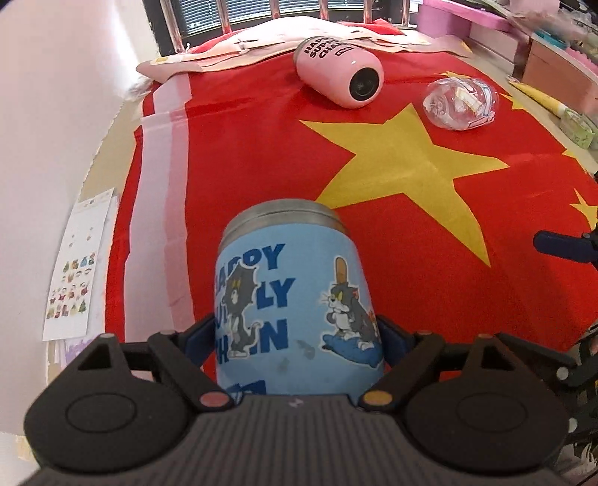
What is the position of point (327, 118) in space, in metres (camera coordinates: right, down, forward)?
(0.035, -0.154, 0.299)

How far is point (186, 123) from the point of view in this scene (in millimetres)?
320

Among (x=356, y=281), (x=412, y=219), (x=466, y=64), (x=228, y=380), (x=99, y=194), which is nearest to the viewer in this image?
(x=228, y=380)

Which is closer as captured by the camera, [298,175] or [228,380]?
[228,380]

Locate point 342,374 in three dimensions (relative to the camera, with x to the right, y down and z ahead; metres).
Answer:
(0.016, 0.043, 0.090)

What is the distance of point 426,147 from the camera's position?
26.0cm

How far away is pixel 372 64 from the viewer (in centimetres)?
25.9

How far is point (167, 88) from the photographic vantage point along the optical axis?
1.227 ft

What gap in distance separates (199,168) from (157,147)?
0.09 m

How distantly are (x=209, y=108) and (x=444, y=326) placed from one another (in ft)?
1.18

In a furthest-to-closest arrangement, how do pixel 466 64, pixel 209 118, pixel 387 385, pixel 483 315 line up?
pixel 466 64
pixel 209 118
pixel 483 315
pixel 387 385

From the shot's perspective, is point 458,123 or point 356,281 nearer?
point 356,281

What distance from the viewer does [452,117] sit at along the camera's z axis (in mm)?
258

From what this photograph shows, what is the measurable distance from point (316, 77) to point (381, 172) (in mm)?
154

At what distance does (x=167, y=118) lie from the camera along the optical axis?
12.37 inches

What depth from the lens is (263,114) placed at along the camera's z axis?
315 millimetres

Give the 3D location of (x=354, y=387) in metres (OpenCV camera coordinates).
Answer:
(0.020, 0.048, 0.089)

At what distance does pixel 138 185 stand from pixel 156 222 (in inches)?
3.00

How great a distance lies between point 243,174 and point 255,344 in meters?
0.20

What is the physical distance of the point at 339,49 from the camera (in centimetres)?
25.9

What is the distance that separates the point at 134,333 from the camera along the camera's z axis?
179mm

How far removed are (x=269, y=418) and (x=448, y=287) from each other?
167mm

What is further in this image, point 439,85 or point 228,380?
point 439,85
